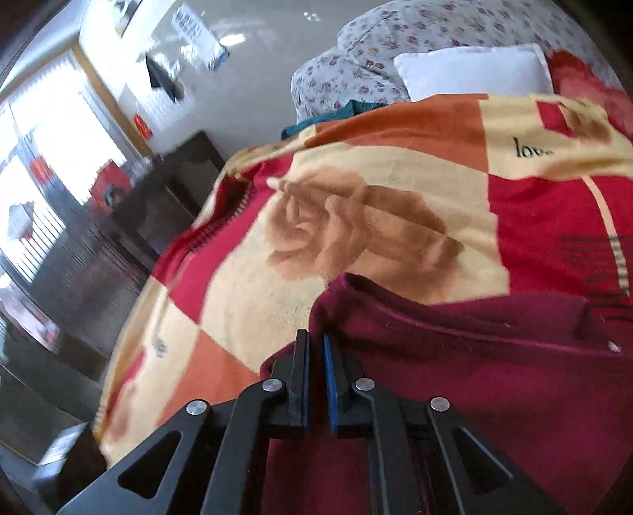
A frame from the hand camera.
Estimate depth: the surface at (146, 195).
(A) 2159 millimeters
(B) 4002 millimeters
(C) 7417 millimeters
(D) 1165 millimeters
(D)
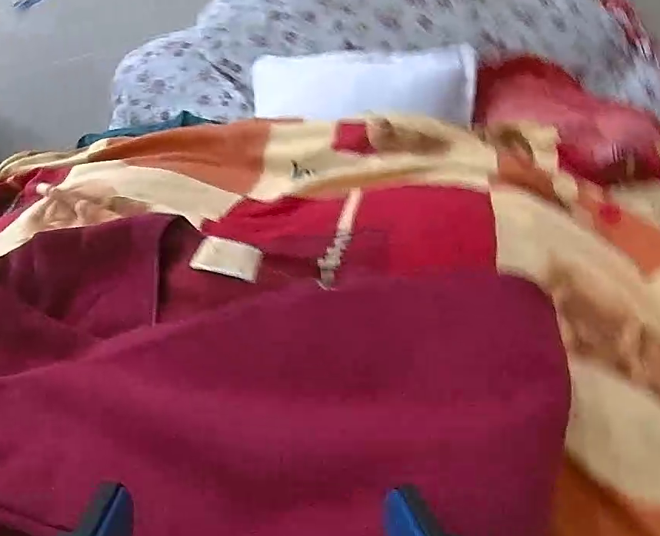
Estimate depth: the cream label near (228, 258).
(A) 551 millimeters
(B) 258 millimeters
(B)
